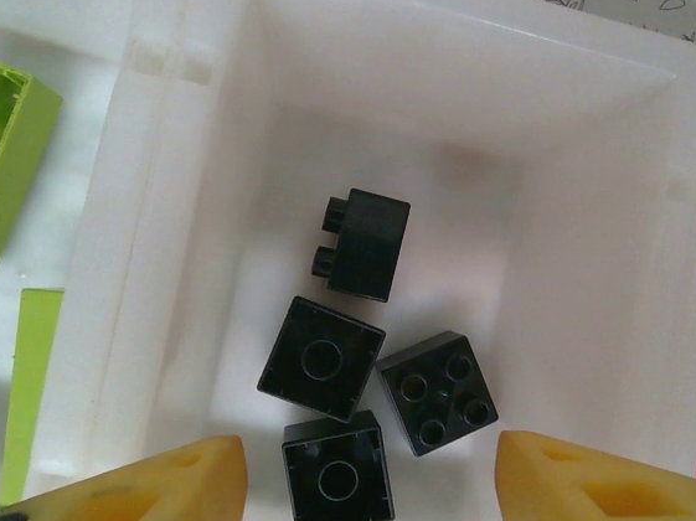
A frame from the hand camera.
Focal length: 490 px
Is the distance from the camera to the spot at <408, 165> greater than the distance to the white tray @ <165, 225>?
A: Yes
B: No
A
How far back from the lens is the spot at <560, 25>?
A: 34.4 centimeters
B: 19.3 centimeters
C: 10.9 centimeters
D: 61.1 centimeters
C
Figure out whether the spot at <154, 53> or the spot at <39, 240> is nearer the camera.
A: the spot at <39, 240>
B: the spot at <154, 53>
B
